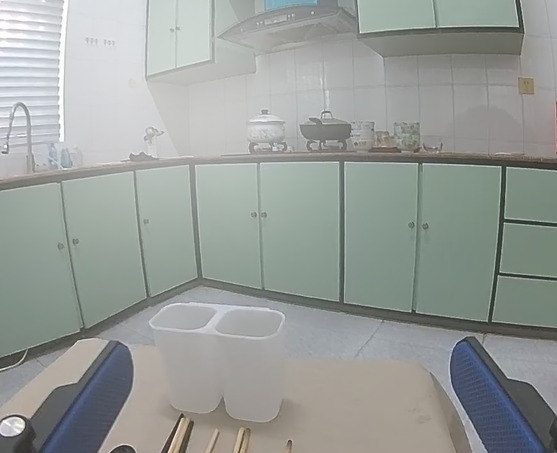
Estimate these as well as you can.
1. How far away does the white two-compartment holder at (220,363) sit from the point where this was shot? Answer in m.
It's about 0.42 meters away.
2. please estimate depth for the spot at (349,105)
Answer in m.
Its depth is about 2.28 meters.
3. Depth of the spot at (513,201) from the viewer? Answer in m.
Its depth is about 1.40 meters.
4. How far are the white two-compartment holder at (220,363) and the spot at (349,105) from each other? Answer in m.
Straight line: 2.13 meters.
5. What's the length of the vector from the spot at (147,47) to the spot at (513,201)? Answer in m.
approx 2.48 meters
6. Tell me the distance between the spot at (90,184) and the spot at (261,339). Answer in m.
Roughly 1.56 meters in a straight line.
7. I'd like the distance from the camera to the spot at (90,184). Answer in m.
1.67 meters, roughly.
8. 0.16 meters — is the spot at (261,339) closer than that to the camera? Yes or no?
No.
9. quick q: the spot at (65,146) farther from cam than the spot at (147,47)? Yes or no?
No.
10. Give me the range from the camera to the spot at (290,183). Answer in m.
The spot at (290,183) sits about 1.95 meters away.
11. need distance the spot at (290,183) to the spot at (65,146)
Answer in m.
My estimate is 1.34 meters.
